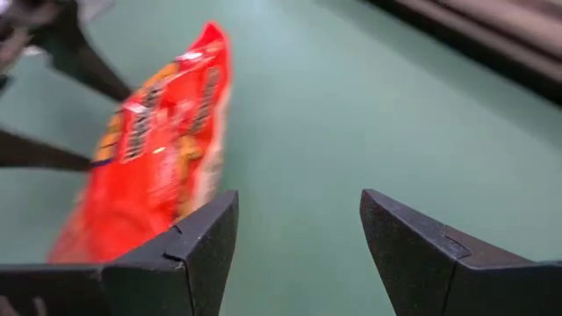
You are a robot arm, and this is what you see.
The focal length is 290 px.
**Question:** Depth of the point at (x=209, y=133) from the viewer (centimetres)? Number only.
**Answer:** 11.5

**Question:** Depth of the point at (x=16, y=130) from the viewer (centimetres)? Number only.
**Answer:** 24.5

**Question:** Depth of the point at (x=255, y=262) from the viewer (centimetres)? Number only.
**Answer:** 14.6

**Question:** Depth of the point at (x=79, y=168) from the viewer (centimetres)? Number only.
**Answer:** 18.4

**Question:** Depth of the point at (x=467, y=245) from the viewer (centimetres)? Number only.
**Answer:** 6.4

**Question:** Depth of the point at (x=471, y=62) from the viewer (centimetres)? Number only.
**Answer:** 16.0

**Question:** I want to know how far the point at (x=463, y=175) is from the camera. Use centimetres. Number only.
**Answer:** 13.8

